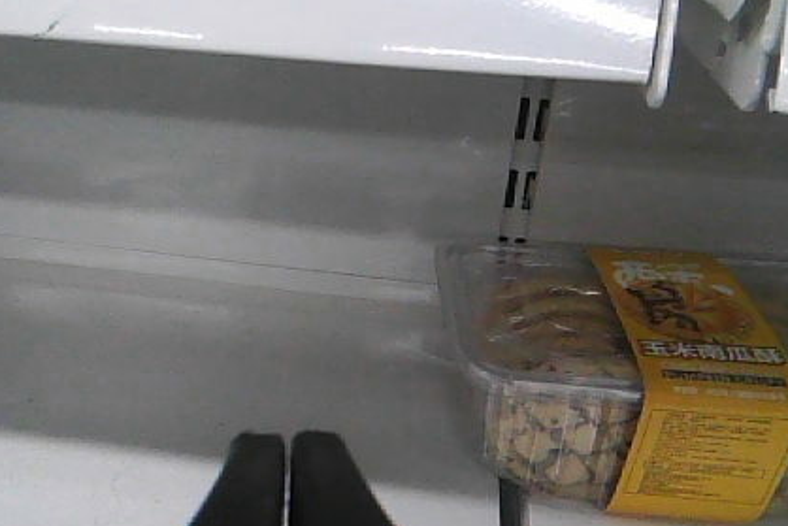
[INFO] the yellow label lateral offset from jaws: 0.199 m to the right
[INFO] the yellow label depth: 0.423 m
